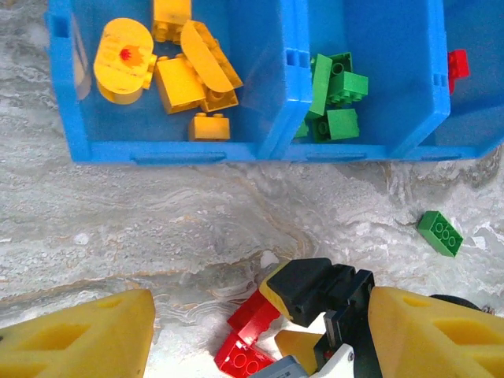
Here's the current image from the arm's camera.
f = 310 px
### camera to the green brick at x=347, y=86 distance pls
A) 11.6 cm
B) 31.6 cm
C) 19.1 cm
B

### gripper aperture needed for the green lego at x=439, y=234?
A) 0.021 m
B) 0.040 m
B

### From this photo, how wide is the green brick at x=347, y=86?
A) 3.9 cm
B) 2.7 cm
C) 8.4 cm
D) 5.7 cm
A

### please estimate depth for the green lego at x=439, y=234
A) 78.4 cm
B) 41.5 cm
B

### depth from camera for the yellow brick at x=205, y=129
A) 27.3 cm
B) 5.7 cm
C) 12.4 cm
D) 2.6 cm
A

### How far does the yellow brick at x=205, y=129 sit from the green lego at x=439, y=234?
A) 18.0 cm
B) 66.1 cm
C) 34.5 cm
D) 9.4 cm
C

